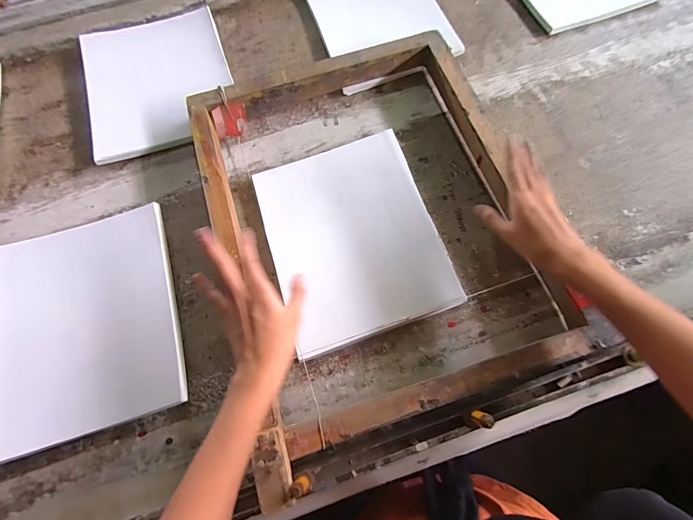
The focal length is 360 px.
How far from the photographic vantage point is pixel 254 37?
0.640 metres

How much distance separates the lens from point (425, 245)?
1.569 ft

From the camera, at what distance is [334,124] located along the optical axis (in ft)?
1.858

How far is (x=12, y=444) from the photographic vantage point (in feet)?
1.309

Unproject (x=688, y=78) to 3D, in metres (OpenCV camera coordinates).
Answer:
(0.533, -0.282, 0.560)

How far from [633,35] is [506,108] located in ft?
0.876

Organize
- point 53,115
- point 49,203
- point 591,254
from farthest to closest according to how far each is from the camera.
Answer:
point 53,115
point 49,203
point 591,254

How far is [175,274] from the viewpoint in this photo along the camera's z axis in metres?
0.487

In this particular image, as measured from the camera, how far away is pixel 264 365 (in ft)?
1.157

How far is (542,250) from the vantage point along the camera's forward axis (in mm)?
381

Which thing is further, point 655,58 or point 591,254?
point 655,58

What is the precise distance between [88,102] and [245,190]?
12.04 inches

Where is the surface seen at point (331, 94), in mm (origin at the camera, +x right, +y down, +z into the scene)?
(-24, -270, 585)

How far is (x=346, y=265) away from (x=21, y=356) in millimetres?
408

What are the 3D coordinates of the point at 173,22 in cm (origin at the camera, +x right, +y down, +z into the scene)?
(-30.7, -42.1, 63.5)

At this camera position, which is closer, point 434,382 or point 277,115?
point 434,382

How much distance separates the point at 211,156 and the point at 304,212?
0.148 m

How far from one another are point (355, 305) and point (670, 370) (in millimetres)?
308

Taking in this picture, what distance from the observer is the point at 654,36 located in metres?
0.596

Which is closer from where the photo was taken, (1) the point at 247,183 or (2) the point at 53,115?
(1) the point at 247,183

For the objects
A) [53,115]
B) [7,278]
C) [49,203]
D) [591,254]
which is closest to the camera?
[591,254]

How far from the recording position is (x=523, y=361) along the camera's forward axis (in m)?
0.391

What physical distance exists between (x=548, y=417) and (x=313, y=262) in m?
0.335
